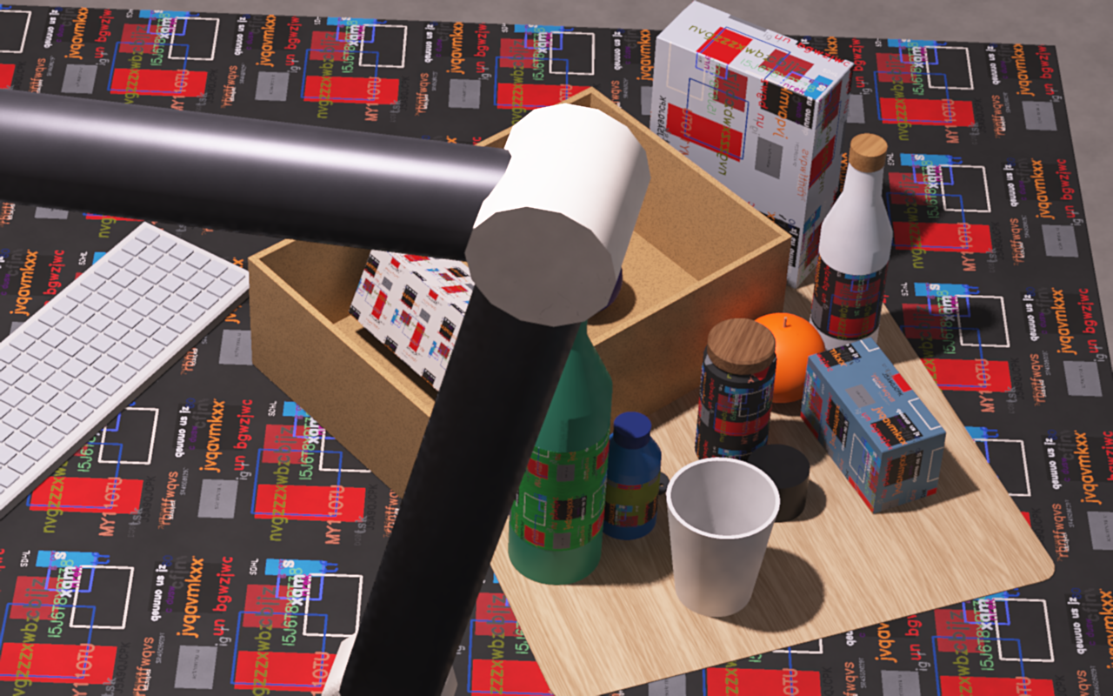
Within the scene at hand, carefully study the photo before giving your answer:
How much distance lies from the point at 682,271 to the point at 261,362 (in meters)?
0.393

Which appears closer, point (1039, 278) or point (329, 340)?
point (329, 340)

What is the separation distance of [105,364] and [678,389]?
1.602 ft

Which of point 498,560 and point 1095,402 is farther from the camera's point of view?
point 1095,402

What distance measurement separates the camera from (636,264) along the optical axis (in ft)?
9.044

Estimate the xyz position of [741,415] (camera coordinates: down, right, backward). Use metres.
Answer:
(0.055, 0.151, -2.515)

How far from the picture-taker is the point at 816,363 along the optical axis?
256.7cm

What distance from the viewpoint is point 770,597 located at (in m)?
2.469

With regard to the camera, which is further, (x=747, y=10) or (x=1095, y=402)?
(x=747, y=10)

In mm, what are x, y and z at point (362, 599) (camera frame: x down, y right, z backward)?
(201, -155, -2451)

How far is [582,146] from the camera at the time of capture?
6.005 feet

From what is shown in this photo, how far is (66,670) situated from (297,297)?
0.367 metres

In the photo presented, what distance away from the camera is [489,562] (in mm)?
2059

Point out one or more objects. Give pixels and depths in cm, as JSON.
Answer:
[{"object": "jar", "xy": [736, 390], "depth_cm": 249.6}]

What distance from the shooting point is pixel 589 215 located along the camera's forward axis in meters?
1.796

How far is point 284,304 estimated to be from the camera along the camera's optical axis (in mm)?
2548

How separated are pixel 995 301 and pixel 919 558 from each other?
1.096 feet

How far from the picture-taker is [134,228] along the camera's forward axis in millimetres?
2773
